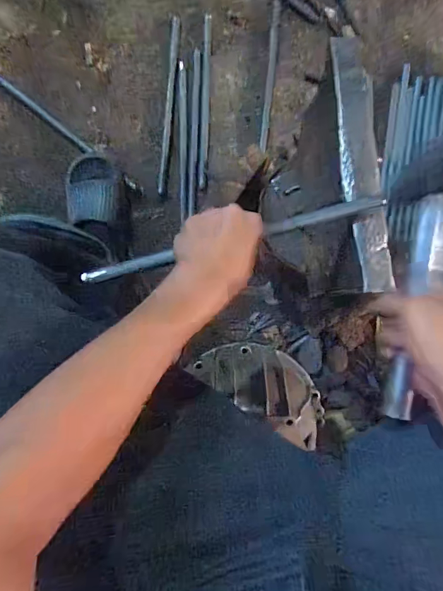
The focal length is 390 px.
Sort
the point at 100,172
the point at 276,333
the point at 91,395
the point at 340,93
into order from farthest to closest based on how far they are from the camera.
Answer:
the point at 276,333, the point at 100,172, the point at 340,93, the point at 91,395

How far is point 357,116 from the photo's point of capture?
18.43 inches

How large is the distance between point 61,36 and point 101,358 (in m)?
0.76

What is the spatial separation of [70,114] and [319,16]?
20.95 inches

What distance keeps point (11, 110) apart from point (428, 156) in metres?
0.82

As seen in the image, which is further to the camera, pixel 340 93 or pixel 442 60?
pixel 442 60

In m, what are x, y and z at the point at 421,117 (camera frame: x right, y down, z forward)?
(0.416, -0.371, 0.820)

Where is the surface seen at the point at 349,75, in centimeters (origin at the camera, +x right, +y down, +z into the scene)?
(15.2, -26.1, 46.7)

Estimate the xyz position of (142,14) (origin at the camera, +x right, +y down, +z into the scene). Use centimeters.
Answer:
(-15.2, -54.4, 76.2)

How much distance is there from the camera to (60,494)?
0.26 m

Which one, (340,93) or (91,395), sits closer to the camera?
(91,395)

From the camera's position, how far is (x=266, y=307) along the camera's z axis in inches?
31.93

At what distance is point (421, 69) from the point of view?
0.81m

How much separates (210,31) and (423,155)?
1.609ft

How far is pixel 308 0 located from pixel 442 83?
1.052 feet

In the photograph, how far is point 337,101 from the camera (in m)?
0.47

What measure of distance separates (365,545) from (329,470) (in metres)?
0.07

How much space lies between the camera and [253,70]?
78.4 centimetres

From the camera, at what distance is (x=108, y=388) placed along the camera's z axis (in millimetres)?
299

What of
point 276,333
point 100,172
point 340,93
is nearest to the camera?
point 340,93

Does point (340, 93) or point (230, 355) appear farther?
point (230, 355)

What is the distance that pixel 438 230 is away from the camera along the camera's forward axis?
36.2 cm

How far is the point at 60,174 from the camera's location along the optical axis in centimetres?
73.6
